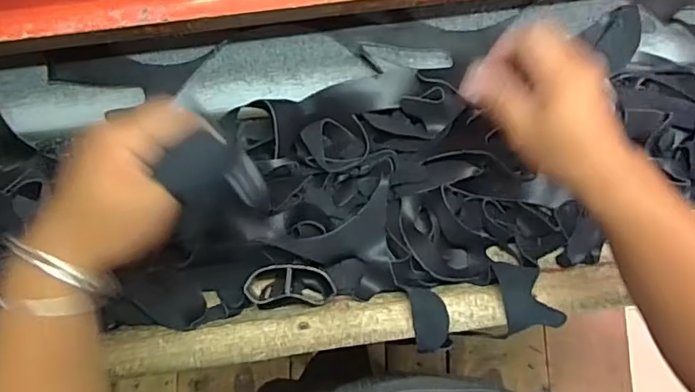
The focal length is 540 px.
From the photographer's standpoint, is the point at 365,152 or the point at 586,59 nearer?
the point at 586,59

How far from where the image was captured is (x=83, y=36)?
491 mm

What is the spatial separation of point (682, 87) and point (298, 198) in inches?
15.90

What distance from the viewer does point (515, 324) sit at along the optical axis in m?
0.469

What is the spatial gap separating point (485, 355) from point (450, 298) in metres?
0.964

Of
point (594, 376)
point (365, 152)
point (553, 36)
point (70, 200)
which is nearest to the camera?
point (70, 200)

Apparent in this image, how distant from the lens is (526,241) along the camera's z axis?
1.661 feet

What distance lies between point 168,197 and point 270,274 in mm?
212

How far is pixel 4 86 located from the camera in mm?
513

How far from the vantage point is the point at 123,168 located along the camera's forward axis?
1.003ft

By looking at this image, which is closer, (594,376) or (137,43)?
(137,43)

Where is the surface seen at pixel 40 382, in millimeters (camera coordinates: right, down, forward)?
(-184, 111, 324)

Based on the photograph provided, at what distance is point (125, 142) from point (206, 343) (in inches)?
8.47

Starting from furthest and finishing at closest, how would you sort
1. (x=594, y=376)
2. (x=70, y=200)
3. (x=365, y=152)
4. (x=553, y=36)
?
(x=594, y=376)
(x=365, y=152)
(x=553, y=36)
(x=70, y=200)

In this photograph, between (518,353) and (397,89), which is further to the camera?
(518,353)

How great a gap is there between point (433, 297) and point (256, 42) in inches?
11.60

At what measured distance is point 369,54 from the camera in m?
0.520

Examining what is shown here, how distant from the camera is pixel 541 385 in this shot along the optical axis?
1.340m

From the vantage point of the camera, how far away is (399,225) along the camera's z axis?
503 millimetres

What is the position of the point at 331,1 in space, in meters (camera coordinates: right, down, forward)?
(-0.014, -0.173, 0.482)

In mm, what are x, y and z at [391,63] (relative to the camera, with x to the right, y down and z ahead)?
(42, -129, 525)

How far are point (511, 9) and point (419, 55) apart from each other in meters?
0.105

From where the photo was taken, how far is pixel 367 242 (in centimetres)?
49.2
